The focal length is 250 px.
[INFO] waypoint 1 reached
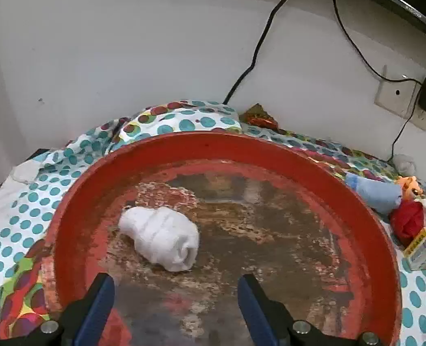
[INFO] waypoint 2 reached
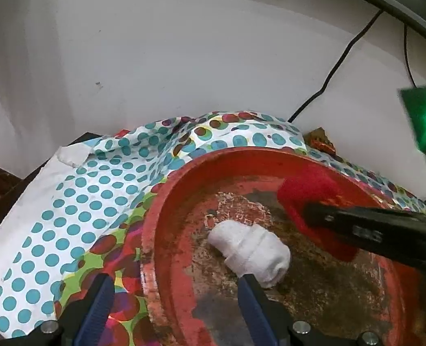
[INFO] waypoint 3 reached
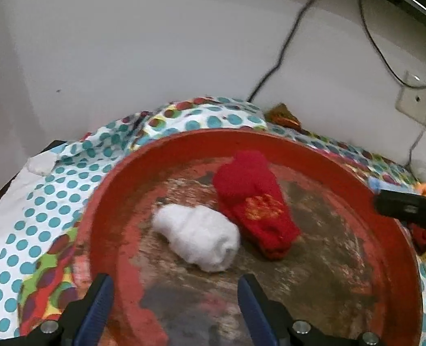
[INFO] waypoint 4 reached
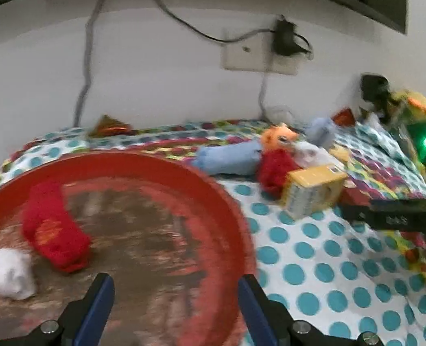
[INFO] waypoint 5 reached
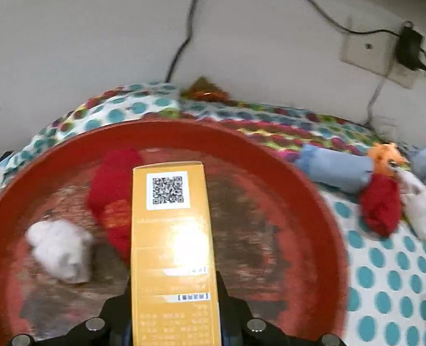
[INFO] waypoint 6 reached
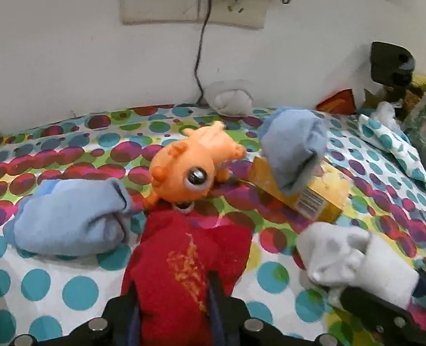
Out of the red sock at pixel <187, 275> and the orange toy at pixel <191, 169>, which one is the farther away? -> I think the orange toy.
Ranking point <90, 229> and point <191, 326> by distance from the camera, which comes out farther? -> That's point <90, 229>.
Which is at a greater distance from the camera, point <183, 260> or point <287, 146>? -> Point <287, 146> is the farther one.
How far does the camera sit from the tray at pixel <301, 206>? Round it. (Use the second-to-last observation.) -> Maybe 23 cm.
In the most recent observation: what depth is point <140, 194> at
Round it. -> I'd say 20 cm.
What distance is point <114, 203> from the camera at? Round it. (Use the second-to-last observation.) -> Maybe 19 cm.
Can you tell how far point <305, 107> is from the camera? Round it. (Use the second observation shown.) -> About 45 cm.
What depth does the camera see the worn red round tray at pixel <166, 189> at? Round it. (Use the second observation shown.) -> Depth: 22 cm.
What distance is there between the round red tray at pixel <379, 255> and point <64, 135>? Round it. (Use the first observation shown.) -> I'd say 68 cm.
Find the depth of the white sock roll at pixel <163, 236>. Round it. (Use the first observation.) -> The white sock roll at pixel <163, 236> sits about 18 cm away.
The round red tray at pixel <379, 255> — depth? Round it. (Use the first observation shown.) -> It's 21 cm away.
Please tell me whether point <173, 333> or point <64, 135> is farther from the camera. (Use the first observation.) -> point <64, 135>
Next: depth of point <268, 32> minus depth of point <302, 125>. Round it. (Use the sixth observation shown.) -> About 13 cm further away.
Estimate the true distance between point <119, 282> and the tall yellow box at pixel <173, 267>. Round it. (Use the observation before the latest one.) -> It's about 12 cm.
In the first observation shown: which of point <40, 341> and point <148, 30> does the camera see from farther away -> Point <148, 30>, I'd say.
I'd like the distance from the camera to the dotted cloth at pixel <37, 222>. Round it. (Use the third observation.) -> I'd estimate 36 cm.
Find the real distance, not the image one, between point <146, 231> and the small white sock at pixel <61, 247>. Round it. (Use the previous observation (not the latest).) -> They're about 11 cm apart.
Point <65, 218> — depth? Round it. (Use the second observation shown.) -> It's 38 cm away.
